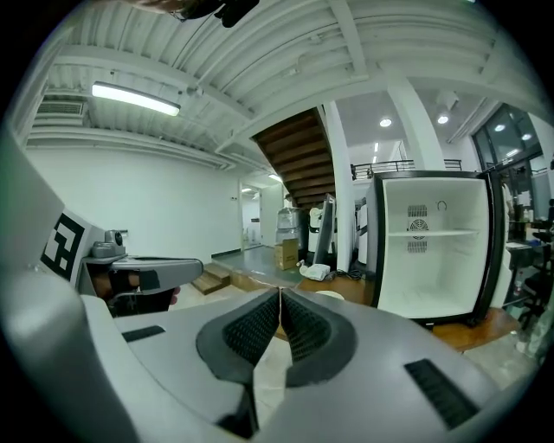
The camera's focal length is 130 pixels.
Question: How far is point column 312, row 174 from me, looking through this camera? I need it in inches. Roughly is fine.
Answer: Approx. 150 in

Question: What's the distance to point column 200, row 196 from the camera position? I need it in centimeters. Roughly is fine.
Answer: Approx. 408 cm

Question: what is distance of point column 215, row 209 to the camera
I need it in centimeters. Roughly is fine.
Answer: Approx. 455 cm

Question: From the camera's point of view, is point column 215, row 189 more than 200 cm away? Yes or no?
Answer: Yes

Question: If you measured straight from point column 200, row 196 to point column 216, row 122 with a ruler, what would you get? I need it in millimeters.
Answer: Approx. 2423 mm

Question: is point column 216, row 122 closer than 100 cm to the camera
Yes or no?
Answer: No

